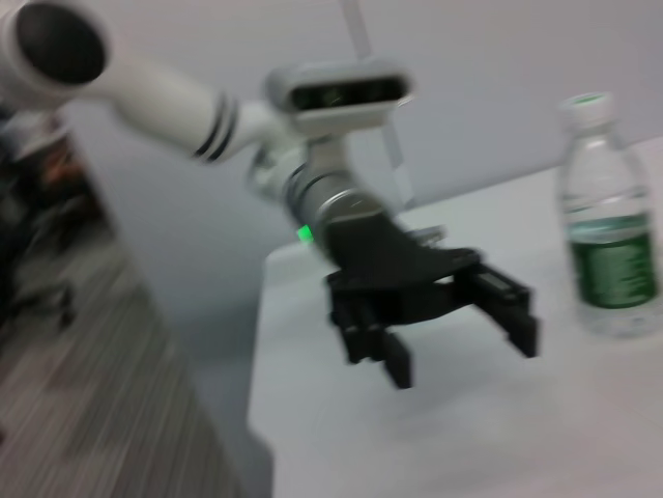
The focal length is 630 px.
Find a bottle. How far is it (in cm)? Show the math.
Position in the image: (606, 218)
Edges: (583, 94), (630, 336)
Size in pixels = sqrt((630 - 583)**2 + (336 - 94)**2) = 247 px
Real size ~ 17.8 cm
Depth = focal length * real size / size in pixels = 630 * 17.8 / 247 = 45.4 cm
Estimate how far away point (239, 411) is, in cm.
99.3
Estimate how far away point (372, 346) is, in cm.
33.0
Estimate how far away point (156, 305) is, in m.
0.92
